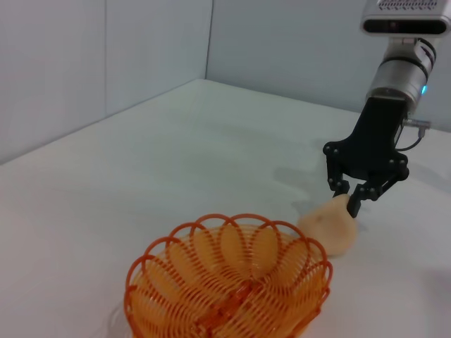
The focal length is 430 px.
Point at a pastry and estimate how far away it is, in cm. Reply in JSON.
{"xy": [328, 227], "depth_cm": 43.7}
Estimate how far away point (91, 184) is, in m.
0.508
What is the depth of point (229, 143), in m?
0.678
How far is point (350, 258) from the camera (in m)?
0.445
